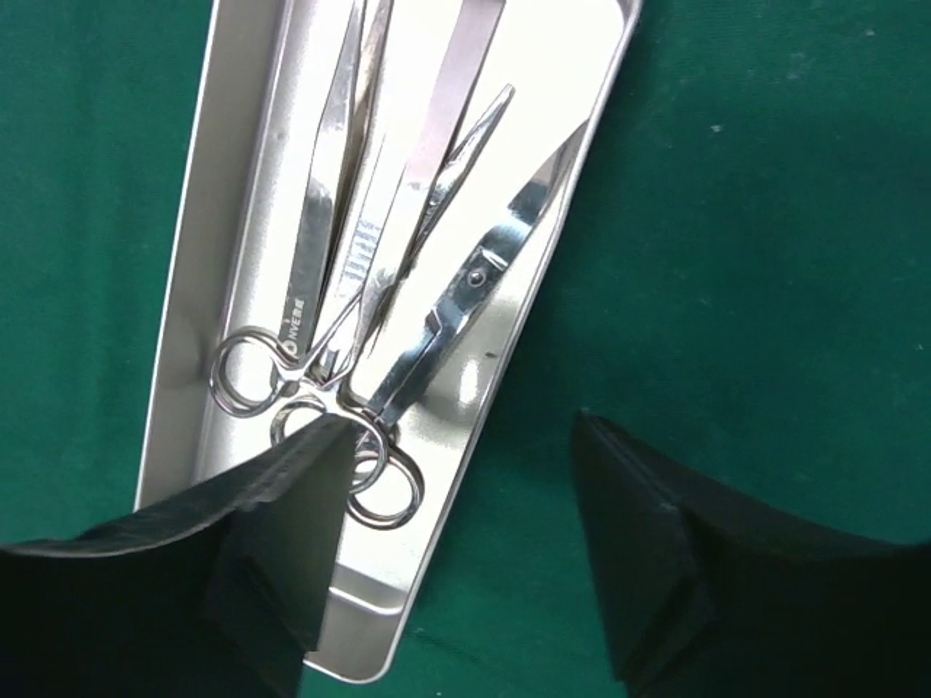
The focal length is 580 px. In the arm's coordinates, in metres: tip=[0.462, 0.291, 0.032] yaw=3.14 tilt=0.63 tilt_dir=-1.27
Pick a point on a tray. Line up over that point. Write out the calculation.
Tray: at (557, 51)
Going straight down, the gripper lands at: (466, 393)
Gap right in the picture ~ 0.022 m
Gap up in the picture ~ 0.091 m
Picture right, in the arm's axes = (cos(yaw), sin(yaw)) = (cos(3.14), sin(3.14)) = (-1.000, 0.002)
Picture up, in the arm's axes = (-sin(yaw), cos(yaw)) = (-0.002, -1.000)
Move = gap right * picture right + gap up * picture up = 0.022 * (-1.000, 0.002) + 0.091 * (-0.002, -1.000) = (-0.022, -0.091) m
Goal = tip + move = (0.462, 0.291) + (-0.022, -0.091) = (0.440, 0.200) m
Length of the move = sqrt((-0.022)**2 + (-0.091)**2) = 0.094 m
Already lined up (within 0.02 m)? 0.094 >= 0.02, so no
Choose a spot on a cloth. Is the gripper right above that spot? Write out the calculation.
Cloth: at (732, 306)
Going straight down, the gripper lands at: (466, 393)
Gap right in the picture ~ 0.069 m
Gap up in the picture ~ 0.030 m
Picture right, in the arm's axes = (cos(yaw), sin(yaw)) = (cos(3.14), sin(3.14)) = (-1.000, 0.002)
Picture up, in the arm's axes = (-sin(yaw), cos(yaw)) = (-0.002, -1.000)
Move = gap right * picture right + gap up * picture up = 0.069 * (-1.000, 0.002) + 0.030 * (-0.002, -1.000) = (-0.069, -0.030) m
Goal = tip + move = (0.462, 0.291) + (-0.069, -0.030) = (0.393, 0.261) m
Length of the move = sqrt((-0.069)**2 + (-0.030)**2) = 0.075 m
Lined up (within 0.02 m)? 0.075 >= 0.02, so no
